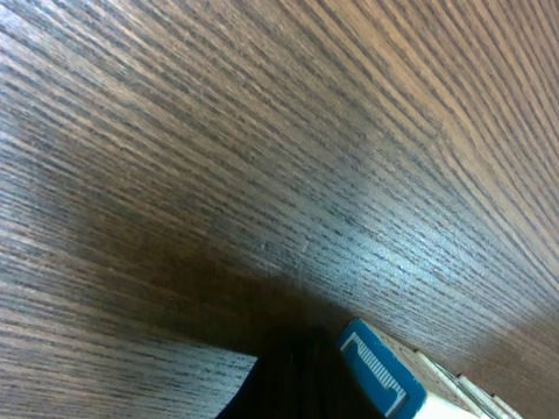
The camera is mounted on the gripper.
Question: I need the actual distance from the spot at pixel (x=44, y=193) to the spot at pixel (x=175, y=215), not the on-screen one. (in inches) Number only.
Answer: 1

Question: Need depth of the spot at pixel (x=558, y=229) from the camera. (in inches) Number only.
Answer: 5

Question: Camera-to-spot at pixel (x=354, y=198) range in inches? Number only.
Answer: 4

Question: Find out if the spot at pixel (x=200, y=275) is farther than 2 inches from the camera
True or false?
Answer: true

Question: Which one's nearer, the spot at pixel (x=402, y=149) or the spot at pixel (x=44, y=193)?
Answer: spot at pixel (x=44, y=193)

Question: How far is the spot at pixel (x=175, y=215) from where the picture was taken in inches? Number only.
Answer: 3

